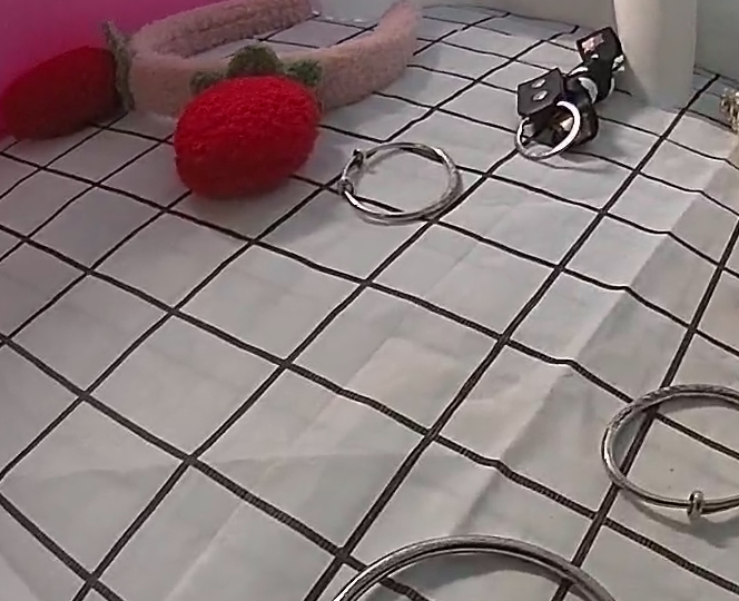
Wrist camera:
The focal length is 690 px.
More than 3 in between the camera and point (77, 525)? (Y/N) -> Y.
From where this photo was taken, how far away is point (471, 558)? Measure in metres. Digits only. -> 0.141
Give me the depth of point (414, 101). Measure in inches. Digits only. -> 12.0
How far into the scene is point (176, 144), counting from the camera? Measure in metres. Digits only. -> 0.240
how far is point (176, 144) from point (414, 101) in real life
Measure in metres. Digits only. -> 0.114
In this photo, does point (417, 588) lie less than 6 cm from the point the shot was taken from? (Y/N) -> N.
